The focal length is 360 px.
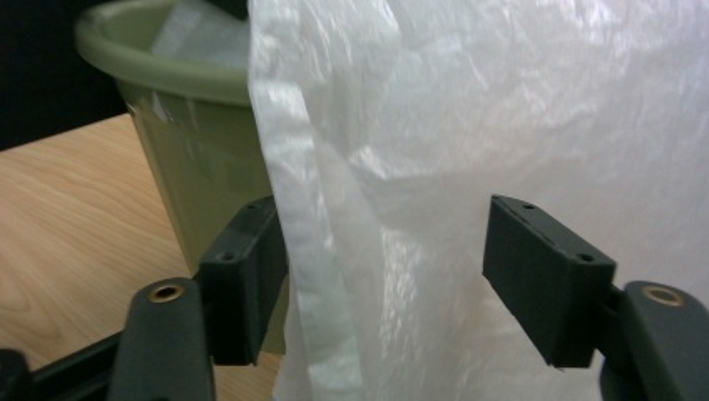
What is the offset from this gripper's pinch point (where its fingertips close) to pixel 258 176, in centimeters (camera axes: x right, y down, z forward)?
(-4.9, -1.6, 4.0)

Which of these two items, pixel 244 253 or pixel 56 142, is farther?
pixel 56 142

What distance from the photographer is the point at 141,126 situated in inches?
6.59

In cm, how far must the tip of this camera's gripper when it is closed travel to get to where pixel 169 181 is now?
12.0

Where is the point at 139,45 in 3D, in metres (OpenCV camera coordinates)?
(-0.128, -0.093, 0.217)

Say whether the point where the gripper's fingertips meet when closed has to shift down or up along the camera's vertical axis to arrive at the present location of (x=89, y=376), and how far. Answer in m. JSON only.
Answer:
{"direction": "down", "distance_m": 0.022}

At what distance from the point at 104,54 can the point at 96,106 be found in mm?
1263

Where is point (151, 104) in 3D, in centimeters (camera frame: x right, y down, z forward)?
(-8.2, -3.9, 14.6)

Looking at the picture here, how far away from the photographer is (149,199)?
1.250 feet

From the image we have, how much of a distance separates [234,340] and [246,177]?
9.3 cm

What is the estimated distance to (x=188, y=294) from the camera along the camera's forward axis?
6.4cm

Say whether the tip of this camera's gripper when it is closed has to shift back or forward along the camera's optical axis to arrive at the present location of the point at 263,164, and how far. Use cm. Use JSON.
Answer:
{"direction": "forward", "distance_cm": 3.6}

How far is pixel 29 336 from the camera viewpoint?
0.807 ft

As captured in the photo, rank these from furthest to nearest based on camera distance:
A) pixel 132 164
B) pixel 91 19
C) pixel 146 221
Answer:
pixel 132 164, pixel 146 221, pixel 91 19

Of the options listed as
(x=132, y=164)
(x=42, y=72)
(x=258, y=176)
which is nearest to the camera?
(x=258, y=176)

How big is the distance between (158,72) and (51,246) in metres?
0.288

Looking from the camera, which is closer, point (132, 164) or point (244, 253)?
point (244, 253)

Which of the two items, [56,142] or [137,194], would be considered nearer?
[137,194]

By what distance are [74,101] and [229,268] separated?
4.394 ft

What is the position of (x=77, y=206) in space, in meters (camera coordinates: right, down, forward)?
(-0.276, 0.006, 0.361)

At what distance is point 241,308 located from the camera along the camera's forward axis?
0.071m

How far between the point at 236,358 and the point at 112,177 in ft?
1.376

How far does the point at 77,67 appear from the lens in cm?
105.9

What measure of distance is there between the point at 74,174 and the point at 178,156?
34.2 cm

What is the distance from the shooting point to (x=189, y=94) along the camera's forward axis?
124mm

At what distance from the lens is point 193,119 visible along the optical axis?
141mm

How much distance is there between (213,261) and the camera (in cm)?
6.9
